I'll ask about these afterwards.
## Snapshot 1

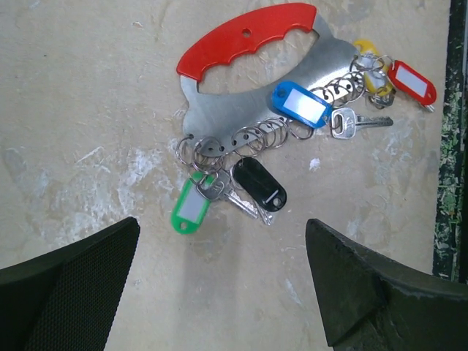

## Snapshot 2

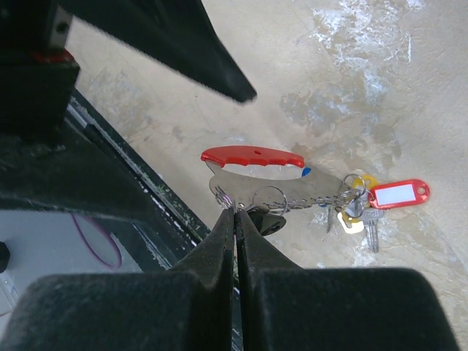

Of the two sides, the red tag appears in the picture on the right.
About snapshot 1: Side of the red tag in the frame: right.
